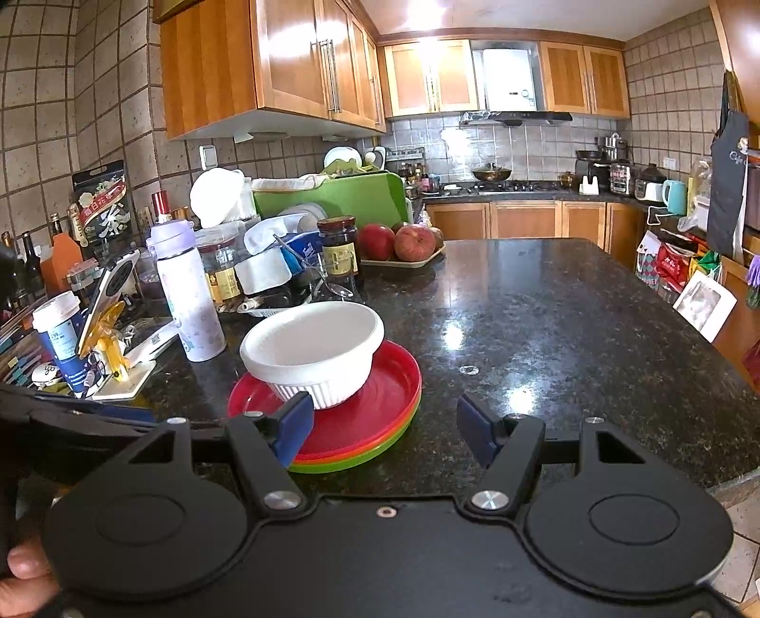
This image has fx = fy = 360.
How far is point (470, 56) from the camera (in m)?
2.30
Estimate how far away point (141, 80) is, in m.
0.69
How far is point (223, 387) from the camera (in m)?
0.39
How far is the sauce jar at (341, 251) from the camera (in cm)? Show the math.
Physical size ≈ 5.9 cm
Opposite edges: (323, 254), (358, 249)
Size in the image = √((358 - 323)² + (254 - 249)²) = 35 px
Depth = focal length · physical size / size in the image = 360 · 5.9 / 35 = 60.7 cm
